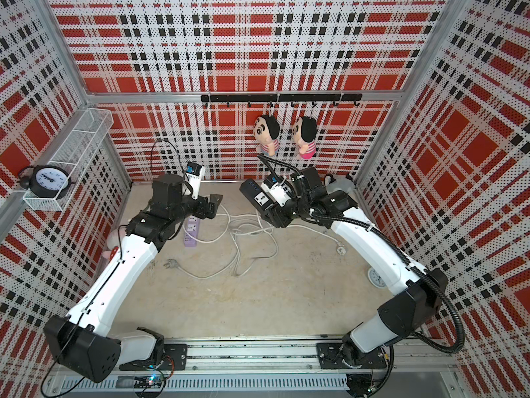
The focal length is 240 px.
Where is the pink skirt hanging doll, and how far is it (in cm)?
(304, 131), 94.2 cm
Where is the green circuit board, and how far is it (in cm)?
(157, 380), 70.0 cm
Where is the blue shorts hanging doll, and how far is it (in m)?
(266, 129), 0.926 m
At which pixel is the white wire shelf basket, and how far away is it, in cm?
(94, 126), 90.2 cm
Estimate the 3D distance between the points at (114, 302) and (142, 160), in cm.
87.8
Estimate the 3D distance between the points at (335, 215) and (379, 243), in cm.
9.8
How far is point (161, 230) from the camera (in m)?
0.511
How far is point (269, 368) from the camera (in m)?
0.736
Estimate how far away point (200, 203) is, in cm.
64.6
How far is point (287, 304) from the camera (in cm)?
86.0
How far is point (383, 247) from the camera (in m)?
0.470
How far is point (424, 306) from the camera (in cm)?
42.4
